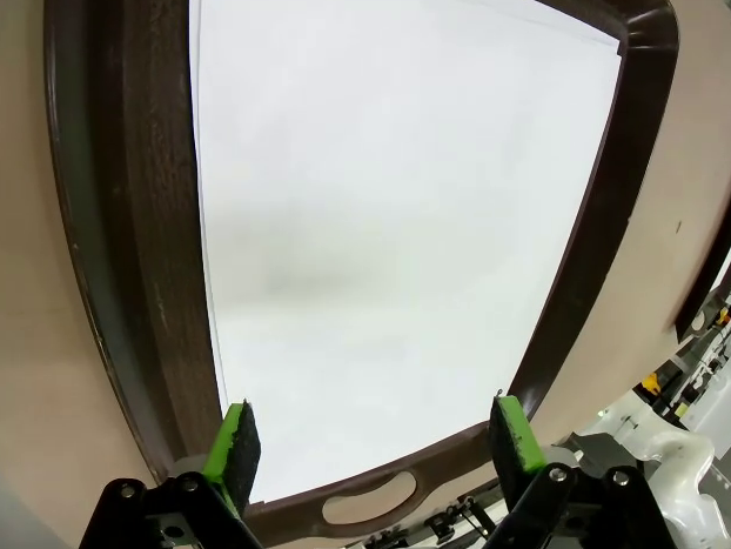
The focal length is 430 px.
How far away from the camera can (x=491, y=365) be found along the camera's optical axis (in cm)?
29.2

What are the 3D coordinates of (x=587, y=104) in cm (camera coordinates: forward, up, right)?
(19.3, 9.1, 11.9)

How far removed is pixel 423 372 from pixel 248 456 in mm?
151

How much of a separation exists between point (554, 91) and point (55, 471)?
0.323m

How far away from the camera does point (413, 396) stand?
10.29 inches

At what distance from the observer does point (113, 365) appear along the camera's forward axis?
0.424ft

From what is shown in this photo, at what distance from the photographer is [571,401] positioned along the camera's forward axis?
18.51 inches

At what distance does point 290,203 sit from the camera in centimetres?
14.8

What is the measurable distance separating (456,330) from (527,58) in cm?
15.4

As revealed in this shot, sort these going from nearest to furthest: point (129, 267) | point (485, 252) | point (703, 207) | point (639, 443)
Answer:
point (129, 267), point (485, 252), point (703, 207), point (639, 443)

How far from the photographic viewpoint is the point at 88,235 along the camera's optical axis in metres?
0.107

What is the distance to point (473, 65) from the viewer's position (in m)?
0.150

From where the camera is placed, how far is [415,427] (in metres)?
0.289

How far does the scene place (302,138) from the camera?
0.447 ft

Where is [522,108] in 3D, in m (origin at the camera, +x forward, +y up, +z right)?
(0.174, 0.075, 0.072)

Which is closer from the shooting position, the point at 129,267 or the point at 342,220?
the point at 129,267

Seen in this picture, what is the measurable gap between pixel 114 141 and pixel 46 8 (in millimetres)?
47

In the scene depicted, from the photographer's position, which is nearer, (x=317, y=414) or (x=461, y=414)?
(x=317, y=414)

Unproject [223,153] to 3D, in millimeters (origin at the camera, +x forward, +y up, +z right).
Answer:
(126, 38, -45)

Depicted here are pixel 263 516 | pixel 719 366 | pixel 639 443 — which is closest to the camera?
pixel 263 516

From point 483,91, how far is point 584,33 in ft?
0.243

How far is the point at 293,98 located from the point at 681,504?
1.037 meters

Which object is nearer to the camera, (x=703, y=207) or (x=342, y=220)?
(x=342, y=220)
